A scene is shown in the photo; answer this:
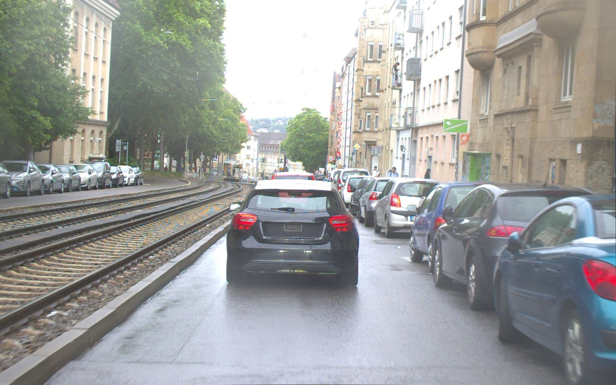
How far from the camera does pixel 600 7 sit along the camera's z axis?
2554 centimetres

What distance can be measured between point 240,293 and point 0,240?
8233mm

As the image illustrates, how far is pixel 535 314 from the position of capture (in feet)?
29.6

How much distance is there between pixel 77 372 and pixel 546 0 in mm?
25742

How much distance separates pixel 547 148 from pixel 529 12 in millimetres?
5840

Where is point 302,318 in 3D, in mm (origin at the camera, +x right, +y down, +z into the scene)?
(-34, 1362, 11583)

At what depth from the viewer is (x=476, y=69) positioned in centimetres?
4559

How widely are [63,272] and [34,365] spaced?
28.5ft

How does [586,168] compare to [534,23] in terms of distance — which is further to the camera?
[534,23]

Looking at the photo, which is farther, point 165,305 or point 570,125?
point 570,125

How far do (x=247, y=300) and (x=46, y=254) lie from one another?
5.09 metres

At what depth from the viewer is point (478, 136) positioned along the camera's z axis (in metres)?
45.7

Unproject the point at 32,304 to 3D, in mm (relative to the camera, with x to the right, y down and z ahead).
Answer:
(-3053, 1287, 12257)

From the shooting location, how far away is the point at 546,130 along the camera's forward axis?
30.7 m

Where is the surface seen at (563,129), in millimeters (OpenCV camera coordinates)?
(6696, -1523, 28598)

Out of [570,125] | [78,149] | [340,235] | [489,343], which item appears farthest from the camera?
[78,149]

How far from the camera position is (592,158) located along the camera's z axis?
83.0 feet

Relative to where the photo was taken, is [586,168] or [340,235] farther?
[586,168]

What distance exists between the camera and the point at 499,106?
3867 cm

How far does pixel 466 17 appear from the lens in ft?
159

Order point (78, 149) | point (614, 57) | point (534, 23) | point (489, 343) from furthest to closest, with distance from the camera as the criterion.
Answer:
point (78, 149) > point (534, 23) > point (614, 57) > point (489, 343)

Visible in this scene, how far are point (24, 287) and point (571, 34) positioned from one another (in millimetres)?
17520

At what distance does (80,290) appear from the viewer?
504 inches
